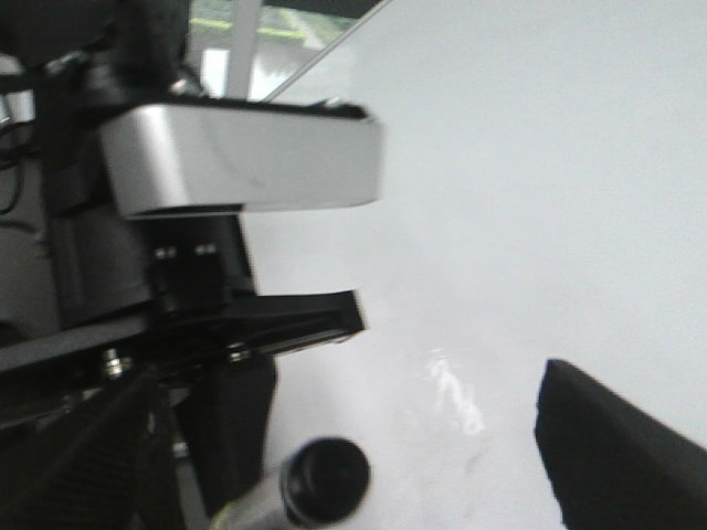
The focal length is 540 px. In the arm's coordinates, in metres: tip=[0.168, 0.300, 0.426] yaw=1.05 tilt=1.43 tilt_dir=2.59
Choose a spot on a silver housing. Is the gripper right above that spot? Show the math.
Silver housing: at (244, 155)
Spot straight below the gripper: (353, 427)
Gap right in the image ≈ -0.035 m
Gap up in the image ≈ 0.033 m
Image right, in the arm's axes = (cos(yaw), sin(yaw)) = (cos(1.05), sin(1.05)) = (0.498, 0.867)
Image up, in the arm's axes = (-sin(yaw), cos(yaw)) = (-0.867, 0.498)
Move = gap right × image right + gap up × image up = -0.035 × (0.498, 0.867) + 0.033 × (-0.867, 0.498) = (-0.046, -0.014) m
New position = tip + move = (0.168, 0.300) + (-0.046, -0.014) = (0.122, 0.286) m
Length of the move = √((-0.046)² + (-0.014)²) = 0.048 m
Lined up (within 0.02 m)? 0.048 ≥ 0.02, so no
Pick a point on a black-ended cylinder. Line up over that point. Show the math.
Black-ended cylinder: at (323, 480)
Spot straight below the gripper: (353, 427)
Gap right in the image ≈ -0.006 m
Gap up in the image ≈ -0.012 m
Image right, in the arm's axes = (cos(yaw), sin(yaw)) = (cos(1.05), sin(1.05)) = (0.498, 0.867)
Image up, in the arm's axes = (-sin(yaw), cos(yaw)) = (-0.867, 0.498)
Move = gap right × image right + gap up × image up = -0.006 × (0.498, 0.867) + (-0.012) × (-0.867, 0.498) = (0.007, -0.011) m
New position = tip + move = (0.168, 0.300) + (0.007, -0.011) = (0.175, 0.289) m
Length of the move = √(0.007² + (-0.011)²) = 0.013 m
Lined up before the move (within 0.02 m)? 0.013 < 0.02, so yes
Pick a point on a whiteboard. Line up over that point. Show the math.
Whiteboard: at (530, 166)
Spot straight below the gripper: (353, 427)
Gap right in the image ≈ 0.153 m
Gap up in the image ≈ 0.328 m
Image right, in the arm's axes = (cos(yaw), sin(yaw)) = (cos(1.05), sin(1.05)) = (0.498, 0.867)
Image up, in the arm's axes = (-sin(yaw), cos(yaw)) = (-0.867, 0.498)
Move = gap right × image right + gap up × image up = 0.153 × (0.498, 0.867) + 0.328 × (-0.867, 0.498) = (-0.208, 0.296) m
New position = tip + move = (0.168, 0.300) + (-0.208, 0.296) = (-0.040, 0.596) m
Length of the move = √((-0.208)² + 0.296²) = 0.362 m
Lined up before the move (within 0.02 m)? 0.362 ≥ 0.02, so no
